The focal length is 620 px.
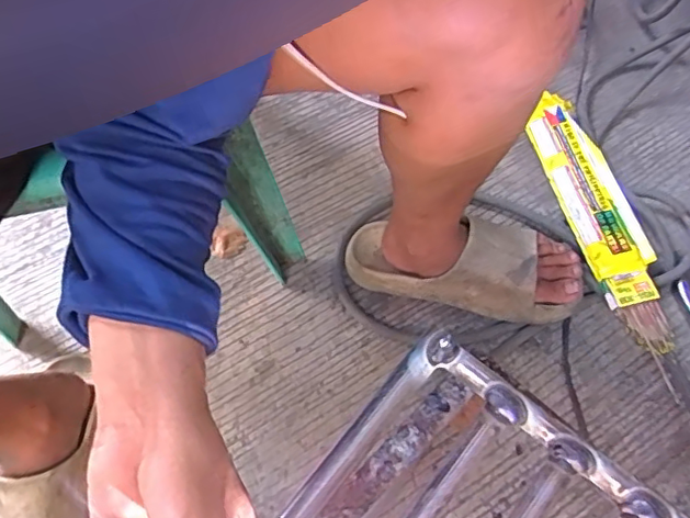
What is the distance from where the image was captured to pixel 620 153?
90.1 centimetres

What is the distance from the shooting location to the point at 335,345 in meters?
0.777

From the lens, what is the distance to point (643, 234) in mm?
761

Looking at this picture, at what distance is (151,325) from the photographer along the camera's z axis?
0.349m

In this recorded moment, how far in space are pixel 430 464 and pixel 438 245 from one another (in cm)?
24.9

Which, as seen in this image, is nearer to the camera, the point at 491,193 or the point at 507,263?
the point at 507,263

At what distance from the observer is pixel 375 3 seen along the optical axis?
1.125 feet

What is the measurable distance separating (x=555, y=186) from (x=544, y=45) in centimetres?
50.2

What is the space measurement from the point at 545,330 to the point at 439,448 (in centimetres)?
20.5

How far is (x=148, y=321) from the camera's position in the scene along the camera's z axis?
349mm

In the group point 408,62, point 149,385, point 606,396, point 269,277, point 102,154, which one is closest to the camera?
point 149,385

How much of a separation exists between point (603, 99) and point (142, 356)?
86.1 cm

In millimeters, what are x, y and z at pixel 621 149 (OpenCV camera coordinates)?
(416, -165, 905)

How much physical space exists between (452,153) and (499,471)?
398 millimetres

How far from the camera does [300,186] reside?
91.1 centimetres

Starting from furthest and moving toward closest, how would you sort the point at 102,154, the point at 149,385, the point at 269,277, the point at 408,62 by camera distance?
the point at 269,277
the point at 102,154
the point at 408,62
the point at 149,385

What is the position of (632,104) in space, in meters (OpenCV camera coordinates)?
(0.446, -0.239, 0.931)

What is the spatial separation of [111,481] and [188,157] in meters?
0.213

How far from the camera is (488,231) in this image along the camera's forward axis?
28.74 inches

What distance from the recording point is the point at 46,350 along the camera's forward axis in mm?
811

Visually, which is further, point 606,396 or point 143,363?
point 606,396

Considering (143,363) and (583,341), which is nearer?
(143,363)

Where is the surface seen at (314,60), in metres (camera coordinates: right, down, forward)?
(-0.020, -0.131, 0.409)
